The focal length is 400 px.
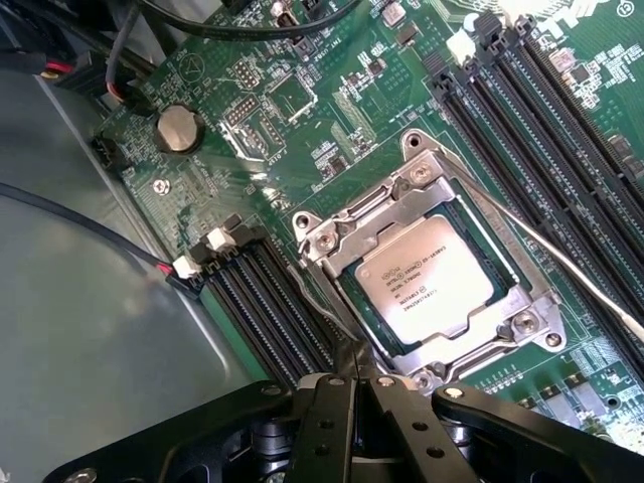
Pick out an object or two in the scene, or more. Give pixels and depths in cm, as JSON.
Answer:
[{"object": "coin battery", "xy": [180, 129], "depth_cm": 17.4}, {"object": "thin metal lever", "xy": [549, 248], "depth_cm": 14.4}, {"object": "cpu", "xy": [429, 283], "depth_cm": 15.3}]

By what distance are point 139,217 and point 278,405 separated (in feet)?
0.416

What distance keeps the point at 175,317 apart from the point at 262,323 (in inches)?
1.46

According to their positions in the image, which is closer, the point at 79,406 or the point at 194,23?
the point at 79,406

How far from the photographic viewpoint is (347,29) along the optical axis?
0.517ft

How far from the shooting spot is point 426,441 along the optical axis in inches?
3.15

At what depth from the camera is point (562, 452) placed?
77mm

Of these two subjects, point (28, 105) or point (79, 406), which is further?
point (28, 105)

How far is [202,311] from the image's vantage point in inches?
7.20

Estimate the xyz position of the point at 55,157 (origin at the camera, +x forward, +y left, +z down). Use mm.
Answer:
(163, 111, -37)

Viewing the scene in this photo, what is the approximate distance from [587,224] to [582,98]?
1.80 inches

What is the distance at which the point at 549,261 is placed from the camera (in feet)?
0.487

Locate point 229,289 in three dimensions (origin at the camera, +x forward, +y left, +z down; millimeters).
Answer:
(181, 42, 20)

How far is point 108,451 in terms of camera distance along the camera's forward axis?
0.255ft

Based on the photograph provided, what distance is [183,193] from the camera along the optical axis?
7.19 inches

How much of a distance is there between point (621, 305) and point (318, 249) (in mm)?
114

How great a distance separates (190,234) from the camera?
0.184m

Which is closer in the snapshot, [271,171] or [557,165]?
[557,165]
